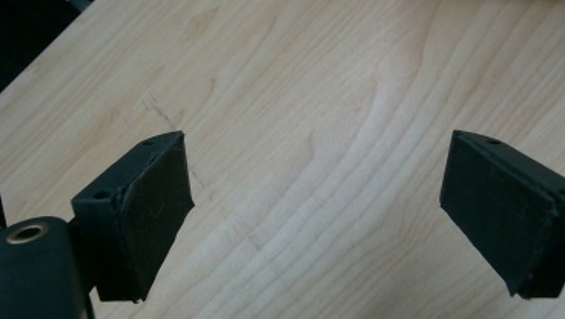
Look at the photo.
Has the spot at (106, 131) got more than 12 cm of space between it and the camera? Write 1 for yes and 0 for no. 1
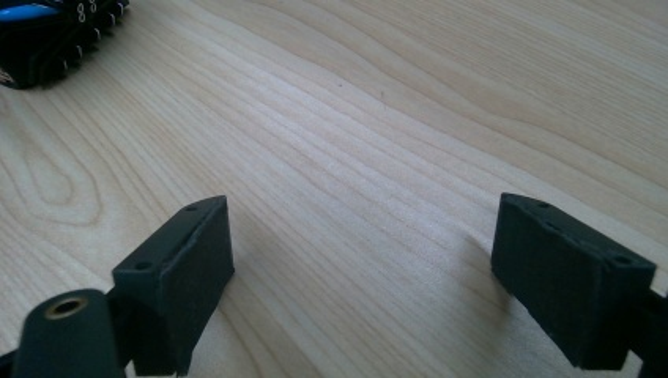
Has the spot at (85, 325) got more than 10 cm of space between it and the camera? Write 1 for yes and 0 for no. 0
